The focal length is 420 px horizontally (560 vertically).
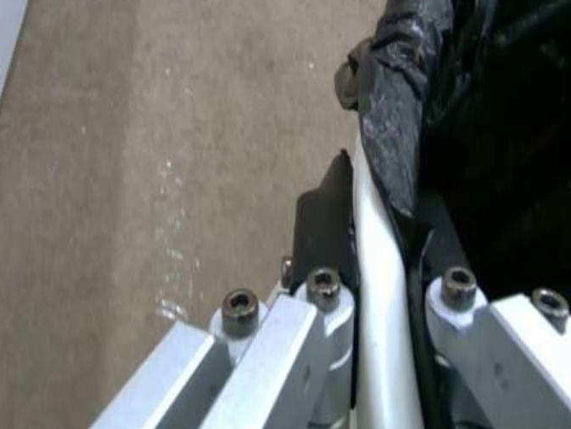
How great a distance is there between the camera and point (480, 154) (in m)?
0.178

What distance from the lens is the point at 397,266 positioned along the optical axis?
103 millimetres

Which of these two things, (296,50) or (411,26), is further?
(296,50)

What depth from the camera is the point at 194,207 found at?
1.657ft

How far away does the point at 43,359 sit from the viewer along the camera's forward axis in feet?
1.365

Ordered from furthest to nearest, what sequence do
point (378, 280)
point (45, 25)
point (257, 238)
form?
point (45, 25), point (257, 238), point (378, 280)

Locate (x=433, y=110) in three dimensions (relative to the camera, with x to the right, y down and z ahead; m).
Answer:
(0.053, -0.028, 0.144)

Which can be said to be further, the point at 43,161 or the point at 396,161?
the point at 43,161

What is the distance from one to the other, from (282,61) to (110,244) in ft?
1.031

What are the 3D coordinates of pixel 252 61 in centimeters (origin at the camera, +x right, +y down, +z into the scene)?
(-4.8, -17.2, 62.3)

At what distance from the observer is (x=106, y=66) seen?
0.580 meters

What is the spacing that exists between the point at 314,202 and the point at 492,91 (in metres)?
0.098

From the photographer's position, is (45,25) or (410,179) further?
(45,25)

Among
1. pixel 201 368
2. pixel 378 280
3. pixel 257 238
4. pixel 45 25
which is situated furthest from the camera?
pixel 45 25

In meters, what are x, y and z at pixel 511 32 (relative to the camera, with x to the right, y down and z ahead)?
(0.088, -0.053, 0.152)

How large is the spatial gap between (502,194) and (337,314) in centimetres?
14.1

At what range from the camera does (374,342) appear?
0.311 feet

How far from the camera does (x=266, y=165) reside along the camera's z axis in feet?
1.787

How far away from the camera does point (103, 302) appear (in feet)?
1.460

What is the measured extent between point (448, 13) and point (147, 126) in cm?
47.7

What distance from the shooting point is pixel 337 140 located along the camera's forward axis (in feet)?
1.910

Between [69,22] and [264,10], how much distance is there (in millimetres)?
282

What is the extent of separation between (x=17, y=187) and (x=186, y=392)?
0.499m
